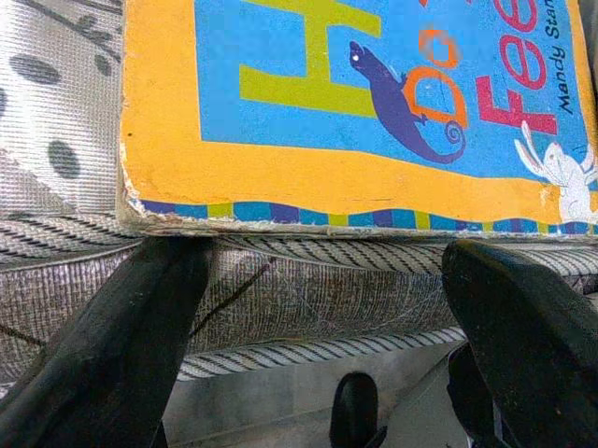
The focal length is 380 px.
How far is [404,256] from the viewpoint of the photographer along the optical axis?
0.338 feet

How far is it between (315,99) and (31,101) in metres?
0.066

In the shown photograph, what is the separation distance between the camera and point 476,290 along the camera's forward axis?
0.086 m

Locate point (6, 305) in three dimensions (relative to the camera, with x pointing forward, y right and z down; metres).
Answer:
(0.085, -0.066, 0.018)

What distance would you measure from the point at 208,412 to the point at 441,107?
596mm

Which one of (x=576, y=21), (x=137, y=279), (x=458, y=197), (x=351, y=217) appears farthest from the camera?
(x=576, y=21)

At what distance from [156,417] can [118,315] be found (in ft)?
0.083

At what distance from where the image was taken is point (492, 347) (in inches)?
3.14

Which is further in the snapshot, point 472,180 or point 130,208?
point 472,180

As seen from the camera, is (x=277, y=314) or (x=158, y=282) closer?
(x=158, y=282)

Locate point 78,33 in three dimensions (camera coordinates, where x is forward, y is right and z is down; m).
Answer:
(0.094, -0.056, -0.048)

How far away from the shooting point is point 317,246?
9.4 cm

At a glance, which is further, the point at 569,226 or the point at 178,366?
the point at 569,226

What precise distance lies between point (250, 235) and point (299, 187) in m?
0.016

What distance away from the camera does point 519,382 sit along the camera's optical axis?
0.071 meters

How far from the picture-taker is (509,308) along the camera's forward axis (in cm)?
7.4

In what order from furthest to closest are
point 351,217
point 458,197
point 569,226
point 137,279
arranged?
1. point 569,226
2. point 458,197
3. point 351,217
4. point 137,279

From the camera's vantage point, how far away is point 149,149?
0.245 ft

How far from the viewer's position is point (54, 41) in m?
0.091

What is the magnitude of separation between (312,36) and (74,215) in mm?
73

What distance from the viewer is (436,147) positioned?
0.114m

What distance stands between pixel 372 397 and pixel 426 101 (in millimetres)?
625

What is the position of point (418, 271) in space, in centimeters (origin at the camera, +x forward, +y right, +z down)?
(10.8, 3.3, 1.4)
